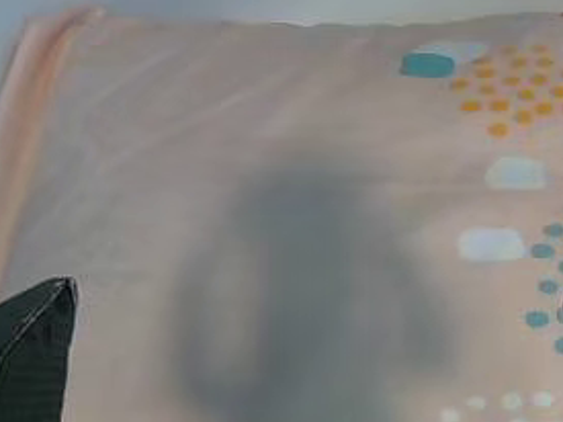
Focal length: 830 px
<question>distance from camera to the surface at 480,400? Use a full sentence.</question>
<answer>The camera's distance to the surface at 480,400 comes out to 0.323 m.</answer>
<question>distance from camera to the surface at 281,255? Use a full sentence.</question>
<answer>The camera's distance to the surface at 281,255 comes out to 0.365 m.</answer>
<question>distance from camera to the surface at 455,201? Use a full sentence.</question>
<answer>The camera's distance to the surface at 455,201 comes out to 0.357 m.</answer>
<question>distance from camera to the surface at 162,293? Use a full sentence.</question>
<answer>The camera's distance to the surface at 162,293 comes out to 0.371 m.</answer>
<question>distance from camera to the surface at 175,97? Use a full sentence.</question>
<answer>The camera's distance to the surface at 175,97 comes out to 0.435 m.</answer>
